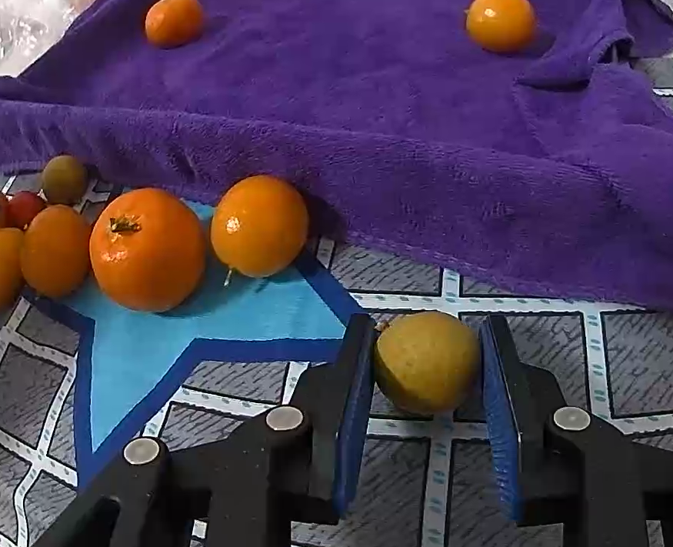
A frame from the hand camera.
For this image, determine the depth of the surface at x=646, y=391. Somewhere near 4.2 in.
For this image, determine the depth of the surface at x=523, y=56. Somewhere near 7.8 in.
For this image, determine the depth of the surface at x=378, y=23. Somewhere near 9.4 in.
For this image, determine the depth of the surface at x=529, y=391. Somewhere near 3.2 in.
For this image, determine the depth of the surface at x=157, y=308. Somewhere near 5.9 in.
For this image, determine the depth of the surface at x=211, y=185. Somewhere near 6.7 in.
